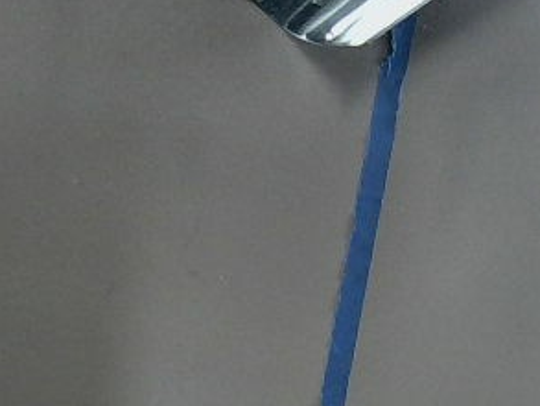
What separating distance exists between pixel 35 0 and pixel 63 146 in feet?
0.18

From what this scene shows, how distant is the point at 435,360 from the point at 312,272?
0.200 feet

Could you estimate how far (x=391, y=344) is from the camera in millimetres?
336

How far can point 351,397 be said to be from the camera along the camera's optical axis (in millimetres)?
336

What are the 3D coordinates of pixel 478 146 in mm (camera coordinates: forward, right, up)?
(334, 81, 22)

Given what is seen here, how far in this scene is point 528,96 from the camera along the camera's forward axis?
334 mm

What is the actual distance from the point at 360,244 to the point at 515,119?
77 millimetres

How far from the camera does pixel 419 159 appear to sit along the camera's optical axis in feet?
1.09

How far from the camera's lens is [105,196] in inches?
12.99

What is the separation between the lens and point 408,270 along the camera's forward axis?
335mm

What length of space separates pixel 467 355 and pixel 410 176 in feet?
0.25

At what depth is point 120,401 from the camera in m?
0.33

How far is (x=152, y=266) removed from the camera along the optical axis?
331mm

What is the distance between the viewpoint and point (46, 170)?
0.33 m

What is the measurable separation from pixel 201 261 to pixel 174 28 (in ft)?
0.29

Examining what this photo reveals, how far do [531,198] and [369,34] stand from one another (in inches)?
3.62

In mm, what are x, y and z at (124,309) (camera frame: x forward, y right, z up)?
(332, -57, -42)

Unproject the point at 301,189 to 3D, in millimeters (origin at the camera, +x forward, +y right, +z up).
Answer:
(332, 12, 5)
